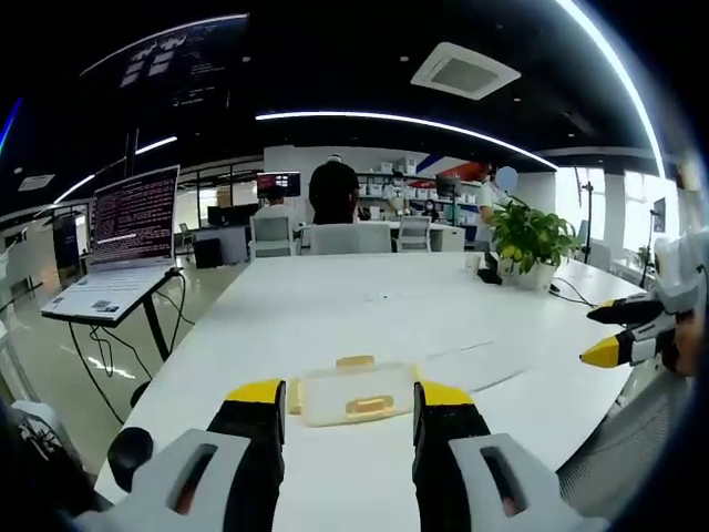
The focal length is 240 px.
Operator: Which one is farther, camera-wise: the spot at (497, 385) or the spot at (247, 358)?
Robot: The spot at (247, 358) is the more distant one.
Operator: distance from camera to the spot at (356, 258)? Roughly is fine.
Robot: Around 114 cm.
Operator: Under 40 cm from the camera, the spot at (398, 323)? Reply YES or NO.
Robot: NO.
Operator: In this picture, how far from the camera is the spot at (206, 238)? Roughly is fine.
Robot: 408 cm from the camera.
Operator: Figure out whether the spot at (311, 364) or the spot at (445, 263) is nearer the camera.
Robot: The spot at (311, 364) is in front.
